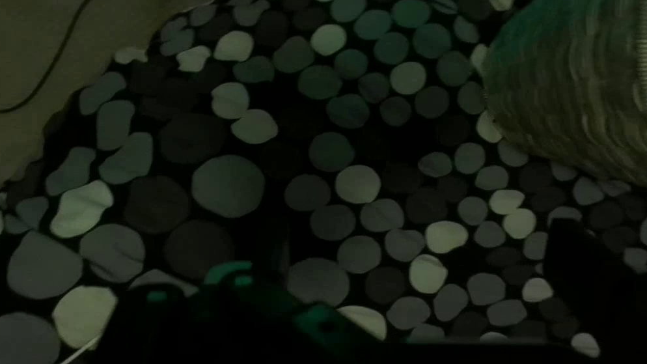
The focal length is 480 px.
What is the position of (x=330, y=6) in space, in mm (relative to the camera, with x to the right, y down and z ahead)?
(9, -222, 607)

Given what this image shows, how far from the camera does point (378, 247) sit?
2.014ft

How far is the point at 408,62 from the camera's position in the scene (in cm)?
58.2

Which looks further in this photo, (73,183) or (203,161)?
(73,183)

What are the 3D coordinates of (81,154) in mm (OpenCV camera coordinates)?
(-336, -38, 666)

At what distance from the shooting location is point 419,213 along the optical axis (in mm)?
611

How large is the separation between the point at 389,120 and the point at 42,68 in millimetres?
1072

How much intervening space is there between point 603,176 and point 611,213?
0.204 m

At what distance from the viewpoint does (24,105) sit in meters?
1.262

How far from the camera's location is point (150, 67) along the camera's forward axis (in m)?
0.690

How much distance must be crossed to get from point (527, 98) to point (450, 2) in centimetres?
17.6

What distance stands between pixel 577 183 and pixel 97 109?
67.0cm

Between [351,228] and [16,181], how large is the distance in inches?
20.96

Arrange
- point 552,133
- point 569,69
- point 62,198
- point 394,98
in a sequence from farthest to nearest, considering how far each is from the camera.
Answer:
point 62,198 → point 394,98 → point 552,133 → point 569,69

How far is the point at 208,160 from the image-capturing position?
0.590 meters

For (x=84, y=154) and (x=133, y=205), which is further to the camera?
(x=84, y=154)

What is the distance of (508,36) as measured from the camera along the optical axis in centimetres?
54.1

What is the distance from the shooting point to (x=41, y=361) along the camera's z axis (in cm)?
60.4

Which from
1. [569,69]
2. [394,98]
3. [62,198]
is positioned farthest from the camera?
[62,198]

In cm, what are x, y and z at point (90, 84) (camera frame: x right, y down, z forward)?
(-36.0, -15.0, 74.0)

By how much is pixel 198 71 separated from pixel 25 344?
0.407 metres

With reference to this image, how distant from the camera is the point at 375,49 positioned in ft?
1.922

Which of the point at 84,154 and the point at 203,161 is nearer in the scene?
the point at 203,161
